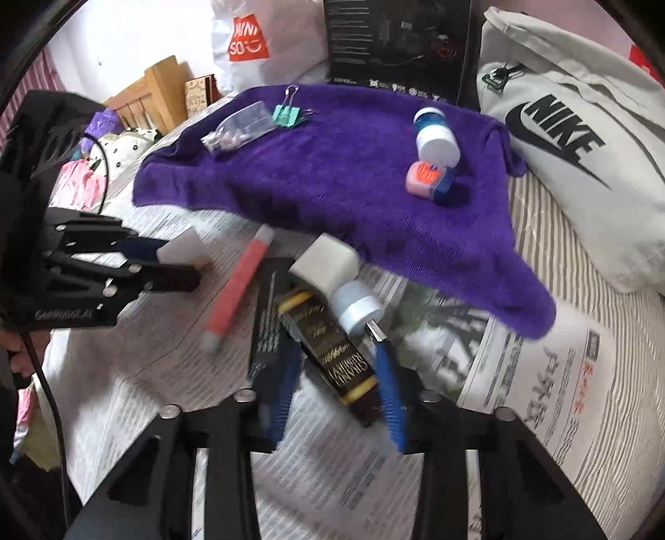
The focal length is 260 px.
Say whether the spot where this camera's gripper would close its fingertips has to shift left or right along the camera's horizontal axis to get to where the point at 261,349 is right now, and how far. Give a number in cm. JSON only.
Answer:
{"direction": "left", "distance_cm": 4.1}

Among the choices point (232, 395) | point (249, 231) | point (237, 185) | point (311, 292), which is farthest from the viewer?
point (249, 231)

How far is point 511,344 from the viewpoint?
0.405ft

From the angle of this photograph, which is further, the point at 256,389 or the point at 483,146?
the point at 483,146

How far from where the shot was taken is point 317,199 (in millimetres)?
140

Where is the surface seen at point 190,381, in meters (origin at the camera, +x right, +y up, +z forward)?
(-0.088, -0.059, 0.125)

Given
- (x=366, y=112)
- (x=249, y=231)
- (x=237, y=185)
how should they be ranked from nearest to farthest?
(x=237, y=185) < (x=249, y=231) < (x=366, y=112)

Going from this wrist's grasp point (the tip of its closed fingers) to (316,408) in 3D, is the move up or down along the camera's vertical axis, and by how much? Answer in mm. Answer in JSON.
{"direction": "down", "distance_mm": 27}

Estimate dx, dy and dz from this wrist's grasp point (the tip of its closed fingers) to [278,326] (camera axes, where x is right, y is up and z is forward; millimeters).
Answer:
(-32, 14, 0)

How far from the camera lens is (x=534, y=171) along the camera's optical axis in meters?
0.197

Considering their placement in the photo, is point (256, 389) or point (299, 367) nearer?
point (256, 389)

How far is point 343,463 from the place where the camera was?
102mm

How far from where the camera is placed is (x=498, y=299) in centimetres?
12.2

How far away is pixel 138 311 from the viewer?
15.0cm

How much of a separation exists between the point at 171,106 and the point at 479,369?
3.356ft

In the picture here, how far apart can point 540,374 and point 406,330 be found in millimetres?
92

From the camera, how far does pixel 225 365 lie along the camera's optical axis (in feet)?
0.431

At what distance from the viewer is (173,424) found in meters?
0.057

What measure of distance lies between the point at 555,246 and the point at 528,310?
0.105m

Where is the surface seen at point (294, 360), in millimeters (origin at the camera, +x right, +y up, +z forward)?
(-19, -33, 105)

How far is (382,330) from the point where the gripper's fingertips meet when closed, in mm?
27

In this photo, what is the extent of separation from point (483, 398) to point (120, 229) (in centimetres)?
25.9

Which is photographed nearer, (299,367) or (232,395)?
(232,395)

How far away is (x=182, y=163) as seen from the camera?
0.227 m

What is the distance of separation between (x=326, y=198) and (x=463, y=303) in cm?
10.1

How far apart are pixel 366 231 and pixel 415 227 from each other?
2.8 centimetres

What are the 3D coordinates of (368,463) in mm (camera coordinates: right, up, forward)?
(15, -88, 101)
